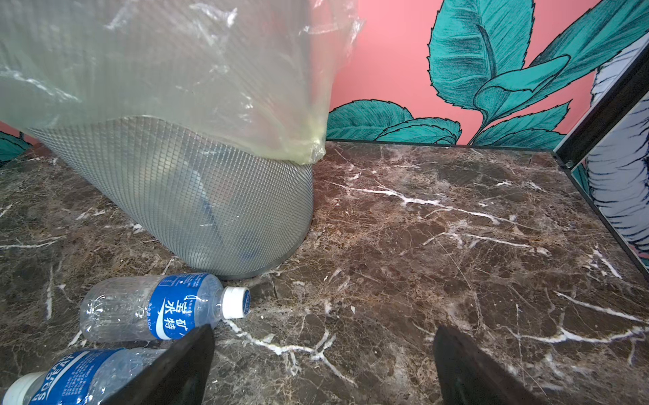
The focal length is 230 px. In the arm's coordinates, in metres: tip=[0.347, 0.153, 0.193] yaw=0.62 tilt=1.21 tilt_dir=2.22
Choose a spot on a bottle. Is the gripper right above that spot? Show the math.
Bottle: pixel (149, 307)
Where the gripper would land: (331, 394)
Gap right in the image ≈ -0.176 m
Gap up in the image ≈ 0.060 m
Image right, in the arm's axes = (cos(yaw), sin(yaw)) = (cos(0.62), sin(0.62)) = (0.814, 0.581)
Image up, in the arm's axes = (-sin(yaw), cos(yaw)) = (-0.581, 0.814)
Move = gap right * image right + gap up * image up = -0.176 * (0.814, 0.581) + 0.060 * (-0.581, 0.814) = (-0.178, -0.053) m
Goal = tip + move = (0.347, 0.153) + (-0.178, -0.053) = (0.169, 0.100) m
Length of the move = sqrt((-0.178)^2 + (-0.053)^2) = 0.186 m
Lined up (within 0.02 m)? 0.186 >= 0.02, so no
